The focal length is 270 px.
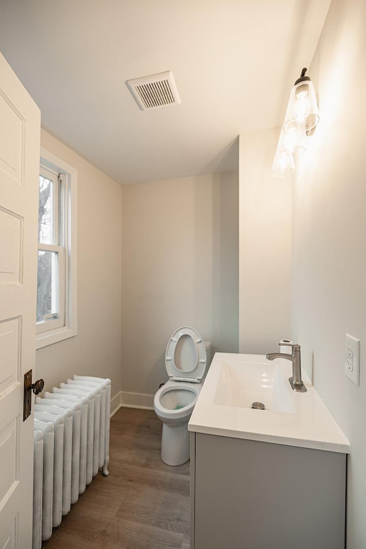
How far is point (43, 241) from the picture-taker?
192 cm

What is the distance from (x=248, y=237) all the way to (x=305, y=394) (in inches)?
43.3

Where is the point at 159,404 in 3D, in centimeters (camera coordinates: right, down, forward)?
(-17, 96, 195)

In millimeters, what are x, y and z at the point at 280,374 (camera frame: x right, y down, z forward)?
(516, 531, 1403)

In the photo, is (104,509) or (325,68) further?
(104,509)

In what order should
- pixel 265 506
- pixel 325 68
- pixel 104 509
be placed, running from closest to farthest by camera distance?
pixel 265 506, pixel 325 68, pixel 104 509

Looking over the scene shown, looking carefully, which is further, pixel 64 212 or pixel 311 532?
pixel 64 212

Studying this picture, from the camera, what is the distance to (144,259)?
282 cm

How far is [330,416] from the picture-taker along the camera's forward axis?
940 millimetres

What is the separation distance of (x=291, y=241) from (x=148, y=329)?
170 cm

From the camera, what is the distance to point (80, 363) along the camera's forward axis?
2176 mm

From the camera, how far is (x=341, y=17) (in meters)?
0.89

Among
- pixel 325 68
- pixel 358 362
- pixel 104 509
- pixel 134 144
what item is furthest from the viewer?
pixel 134 144

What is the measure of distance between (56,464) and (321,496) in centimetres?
124

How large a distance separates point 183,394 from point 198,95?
216 cm

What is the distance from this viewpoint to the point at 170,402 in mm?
2203

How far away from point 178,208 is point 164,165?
1.46ft

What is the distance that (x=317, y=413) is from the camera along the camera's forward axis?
0.97 m

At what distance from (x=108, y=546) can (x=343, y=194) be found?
6.30ft

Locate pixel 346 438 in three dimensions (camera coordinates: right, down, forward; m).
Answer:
(0.49, 0.49, 0.80)

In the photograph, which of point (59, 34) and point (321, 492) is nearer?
point (321, 492)

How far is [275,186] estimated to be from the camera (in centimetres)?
184

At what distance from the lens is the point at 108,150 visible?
2.13 metres
